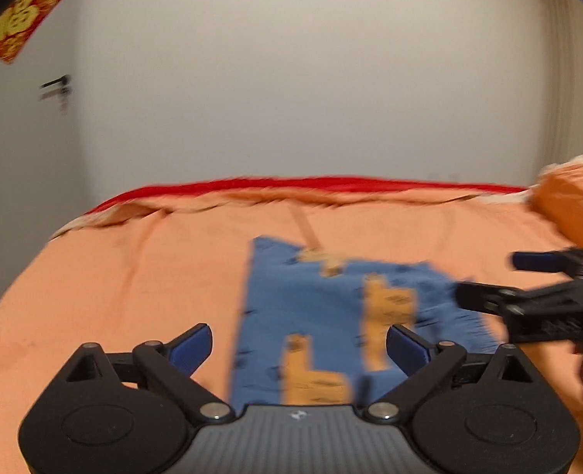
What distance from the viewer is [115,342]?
0.708ft

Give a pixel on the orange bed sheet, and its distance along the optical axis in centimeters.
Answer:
(122, 283), 29.1 centimeters

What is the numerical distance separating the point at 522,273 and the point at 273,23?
136.0 centimetres

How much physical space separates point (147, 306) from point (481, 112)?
6.506 feet

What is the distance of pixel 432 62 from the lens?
1253mm

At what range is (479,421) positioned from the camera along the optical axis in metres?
0.05

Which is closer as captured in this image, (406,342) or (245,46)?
(406,342)

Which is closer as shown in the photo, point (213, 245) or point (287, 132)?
point (213, 245)

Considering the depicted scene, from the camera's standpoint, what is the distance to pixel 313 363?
201 millimetres

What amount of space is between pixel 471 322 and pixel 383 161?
141.2 cm

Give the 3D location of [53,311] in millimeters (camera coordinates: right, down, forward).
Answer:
(-274, 78, 241)

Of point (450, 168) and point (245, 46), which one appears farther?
point (450, 168)

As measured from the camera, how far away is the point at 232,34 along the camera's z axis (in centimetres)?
108.2

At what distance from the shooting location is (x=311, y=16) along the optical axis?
1.08 meters

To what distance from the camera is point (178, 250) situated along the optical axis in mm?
360

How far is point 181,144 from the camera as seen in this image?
1.28 m

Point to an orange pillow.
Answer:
(571, 206)

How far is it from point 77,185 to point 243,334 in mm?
1491

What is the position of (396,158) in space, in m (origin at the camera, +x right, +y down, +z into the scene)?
(0.581, -0.443, 1.508)

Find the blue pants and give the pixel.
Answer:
(316,314)
